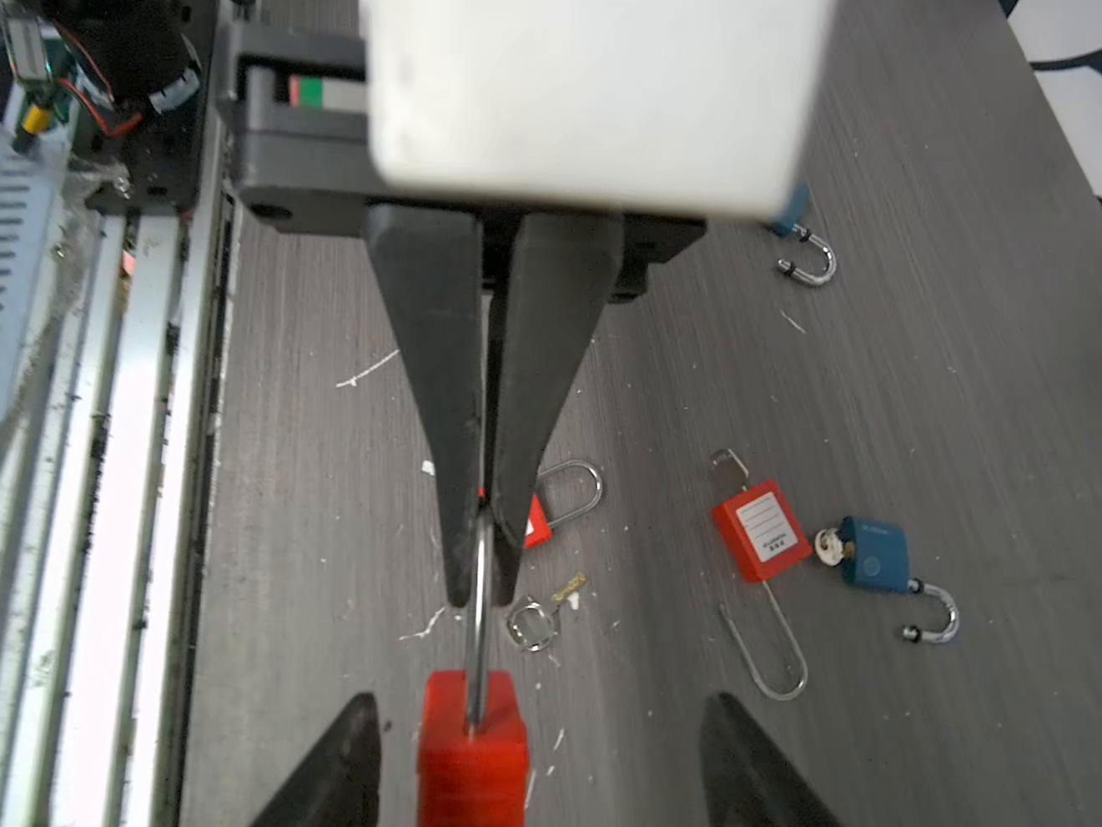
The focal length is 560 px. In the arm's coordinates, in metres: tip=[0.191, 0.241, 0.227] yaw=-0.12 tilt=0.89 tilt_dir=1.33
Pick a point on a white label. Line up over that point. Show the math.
White label: pixel (758, 538)
Spot straight below the gripper: (526, 710)
Offset right in the image ≈ 0.157 m
Offset up in the image ≈ 0.068 m
Image right, in the arm's axes = (cos(yaw), sin(yaw)) = (cos(-0.12), sin(-0.12)) = (0.993, -0.120)
Image up, in the arm's axes = (-sin(yaw), cos(yaw)) = (0.120, 0.993)
Move = offset right * image right + offset up * image up = 0.157 * (0.993, -0.120) + 0.068 * (0.120, 0.993) = (0.164, 0.049) m
Target = tip + move = (0.191, 0.241) + (0.164, 0.049) = (0.355, 0.290) m
Distance to move = sqrt(0.164^2 + 0.049^2) = 0.171 m
Lined up already (within 0.02 m)? 0.171 >= 0.02, so no
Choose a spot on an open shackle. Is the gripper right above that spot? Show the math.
Open shackle: pixel (952, 625)
Spot straight below the gripper: (526, 710)
Offset right in the image ≈ 0.286 m
Offset up in the image ≈ 0.025 m
Image right, in the arm's axes = (cos(yaw), sin(yaw)) = (cos(-0.12), sin(-0.12)) = (0.993, -0.120)
Image up, in the arm's axes = (-sin(yaw), cos(yaw)) = (0.120, 0.993)
Move = offset right * image right + offset up * image up = 0.286 * (0.993, -0.120) + 0.025 * (0.120, 0.993) = (0.287, -0.009) m
Target = tip + move = (0.191, 0.241) + (0.287, -0.009) = (0.478, 0.232) m
Distance to move = sqrt(0.287^2 + (-0.009)^2) = 0.287 m
Lined up (within 0.02 m)? 0.287 >= 0.02, so no
